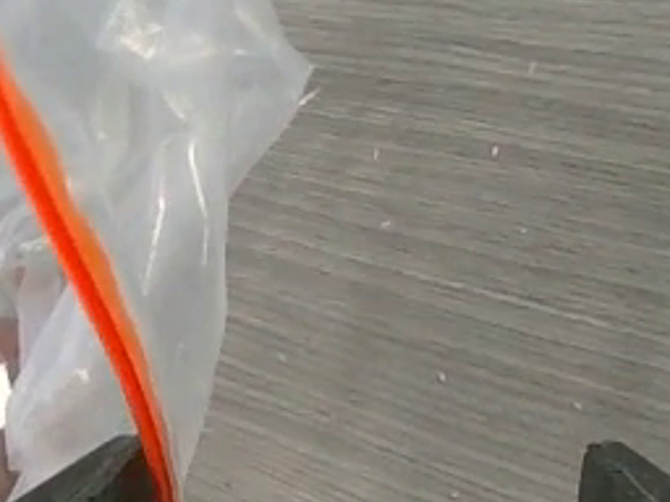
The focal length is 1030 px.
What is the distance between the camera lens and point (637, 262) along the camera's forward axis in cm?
28.2

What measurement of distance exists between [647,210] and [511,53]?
0.069m

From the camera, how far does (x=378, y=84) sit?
0.346 metres

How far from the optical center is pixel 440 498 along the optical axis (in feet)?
0.986

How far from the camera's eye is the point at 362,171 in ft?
1.124

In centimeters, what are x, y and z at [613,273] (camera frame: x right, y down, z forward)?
(7.8, 0.6, 28.6)

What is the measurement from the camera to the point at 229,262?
36.8cm

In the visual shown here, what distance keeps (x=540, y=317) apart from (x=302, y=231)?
0.093m

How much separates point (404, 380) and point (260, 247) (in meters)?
0.077

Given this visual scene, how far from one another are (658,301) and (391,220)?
0.302 ft

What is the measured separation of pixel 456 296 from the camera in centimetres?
31.2

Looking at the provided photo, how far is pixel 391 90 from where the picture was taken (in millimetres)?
342

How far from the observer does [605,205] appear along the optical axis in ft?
0.957

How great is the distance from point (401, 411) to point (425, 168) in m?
0.077

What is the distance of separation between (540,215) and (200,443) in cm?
14.3

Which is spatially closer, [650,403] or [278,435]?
[650,403]

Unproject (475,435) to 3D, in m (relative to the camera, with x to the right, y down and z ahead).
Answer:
(0.041, 0.054, 0.299)

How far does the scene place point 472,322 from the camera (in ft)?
1.008

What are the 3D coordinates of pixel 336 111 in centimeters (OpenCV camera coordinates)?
(0.1, -4.7, 35.4)
